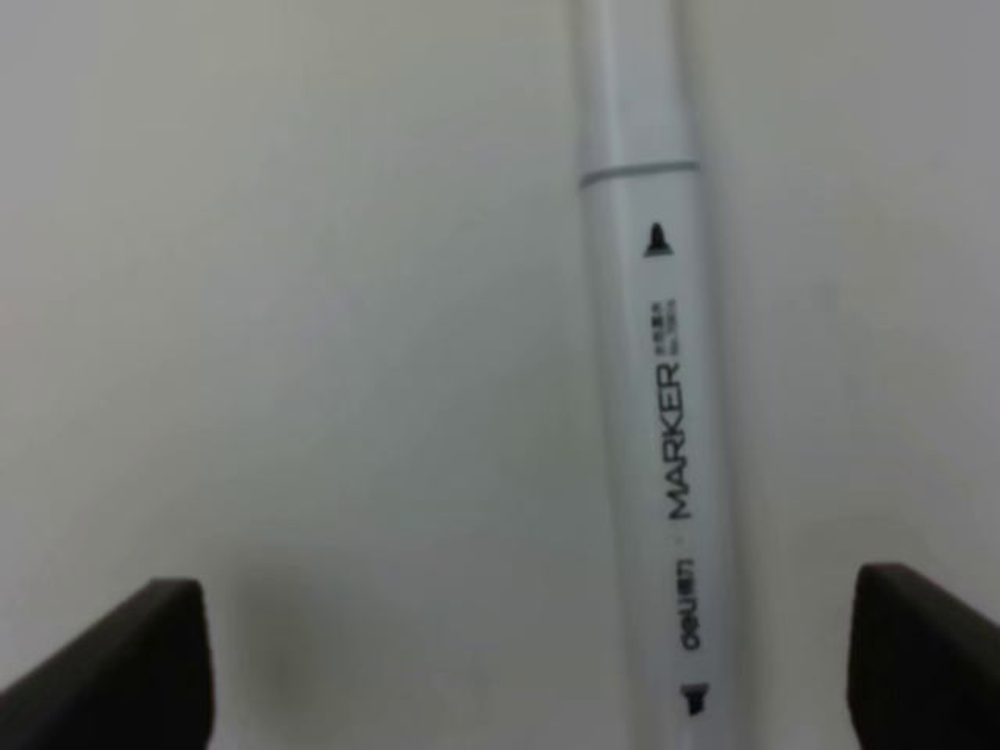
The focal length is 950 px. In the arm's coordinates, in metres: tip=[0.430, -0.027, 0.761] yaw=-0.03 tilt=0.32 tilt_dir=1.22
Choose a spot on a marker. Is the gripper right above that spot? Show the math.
Marker: pixel (653, 375)
Where the gripper would land: (496, 556)
Error right in the image ≈ 0.019 m
Error up in the image ≈ 0.030 m
Image right, in the arm's axes = (cos(yaw), sin(yaw)) = (cos(-0.03), sin(-0.03)) = (1.000, -0.030)
Image up, in the arm's axes = (-sin(yaw), cos(yaw)) = (0.030, 1.000)
Move = error right × image right + error up × image up = 0.019 × (1.000, -0.030) + 0.030 × (0.030, 1.000) = (0.020, 0.029) m
Target = tip + move = (0.430, -0.027) + (0.020, 0.029) = (0.450, 0.002) m
Distance to move = √(0.020² + 0.029²) = 0.035 m
Lined up (within 0.02 m)? 0.035 ≥ 0.02, so no
